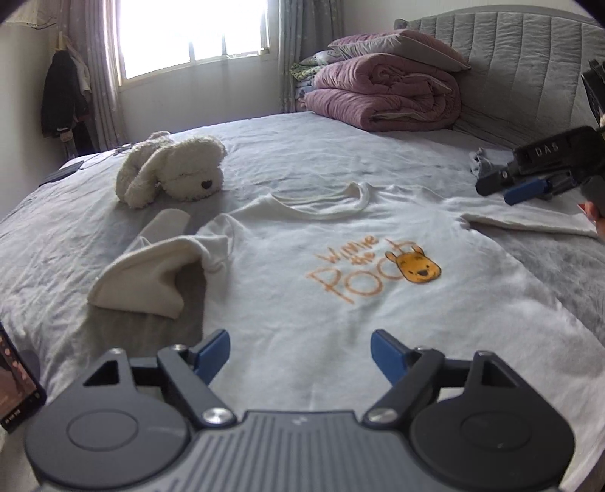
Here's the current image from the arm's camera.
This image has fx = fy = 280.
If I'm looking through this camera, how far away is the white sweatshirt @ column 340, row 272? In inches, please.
11.1
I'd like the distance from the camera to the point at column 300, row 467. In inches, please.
1.8
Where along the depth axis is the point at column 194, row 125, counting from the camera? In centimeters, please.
214.3
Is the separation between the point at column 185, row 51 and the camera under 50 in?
No
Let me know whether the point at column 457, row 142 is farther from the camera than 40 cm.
Yes
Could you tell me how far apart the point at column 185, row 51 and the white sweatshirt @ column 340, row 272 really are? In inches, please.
105.5
